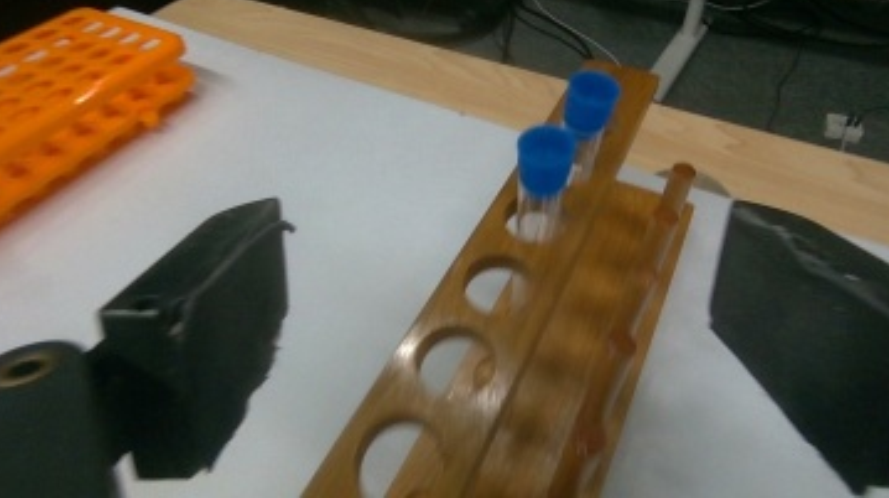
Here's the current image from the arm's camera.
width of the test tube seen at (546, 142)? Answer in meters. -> Around 0.013 meters across.
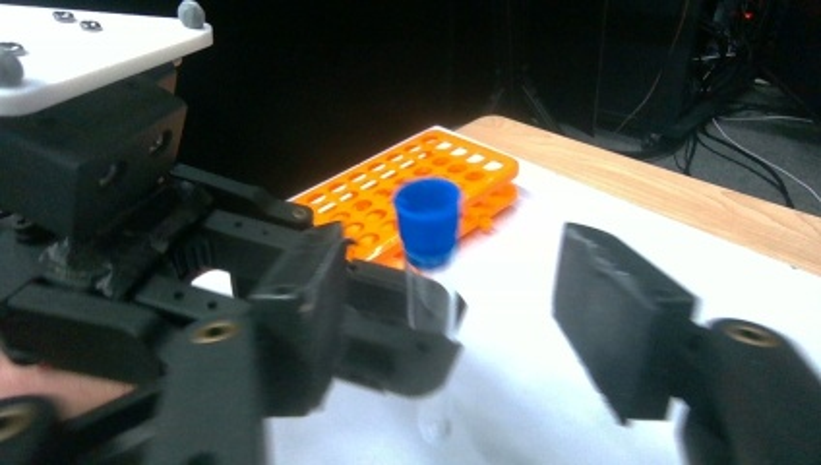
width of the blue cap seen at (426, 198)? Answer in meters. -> Around 0.014 meters across.
